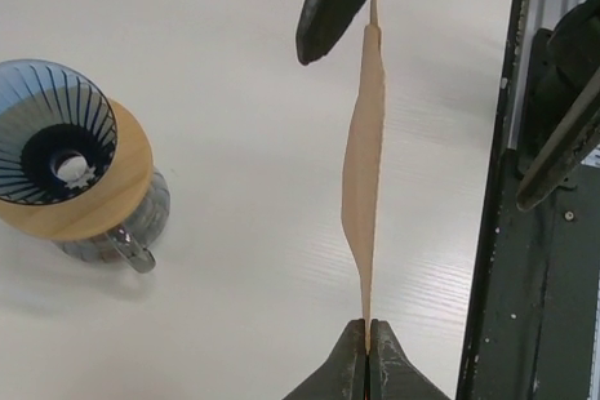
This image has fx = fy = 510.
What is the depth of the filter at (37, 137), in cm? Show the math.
Real size ≈ 9.3 cm
Endpoints: (37, 61), (37, 204)
Apparent size = 204 - 61 = 143 px
Distance = focal length × real size / apparent size = 510 × 9.3 / 143 = 33.2 cm
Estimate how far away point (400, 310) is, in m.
0.491
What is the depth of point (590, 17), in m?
0.433
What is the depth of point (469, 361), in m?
0.497
